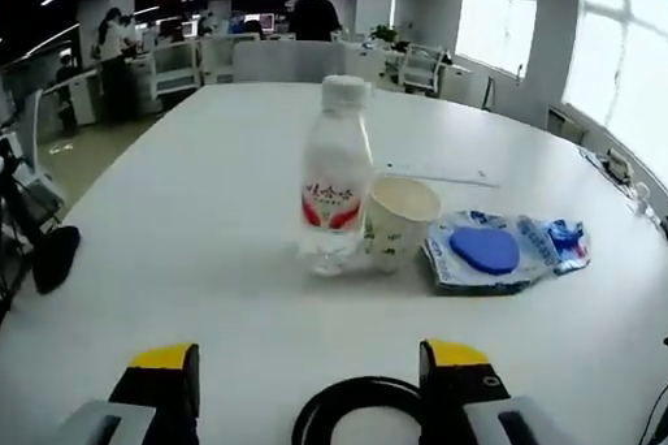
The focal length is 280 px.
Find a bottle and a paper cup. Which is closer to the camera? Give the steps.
Bottle: pixel (337, 168), depth ≈ 18.2 cm
Paper cup: pixel (403, 204), depth ≈ 24.9 cm
Depths: 18.2 < 24.9
Closer to the camera: bottle
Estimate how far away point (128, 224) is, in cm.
29.4
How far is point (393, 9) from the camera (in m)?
4.210
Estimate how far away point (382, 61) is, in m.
2.607
